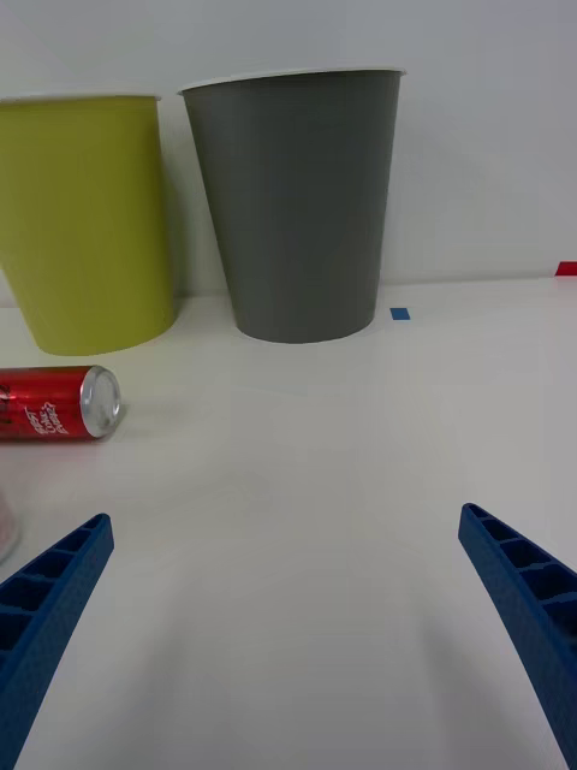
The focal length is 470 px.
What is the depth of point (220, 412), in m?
0.374
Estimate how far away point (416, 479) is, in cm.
29.0
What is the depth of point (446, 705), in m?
0.178
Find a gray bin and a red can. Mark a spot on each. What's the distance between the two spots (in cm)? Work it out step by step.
Gray bin: at (297, 194), depth ≈ 39.8 cm
Red can: at (53, 402), depth ≈ 32.4 cm
Difference in the image plane ≈ 24.3 cm
Depth difference = 39.8 − 32.4 = 7.4 cm
Total distance = √(difference in the image plane² + depth difference²) = √(24.3² + 7.4²) = 25.4 cm
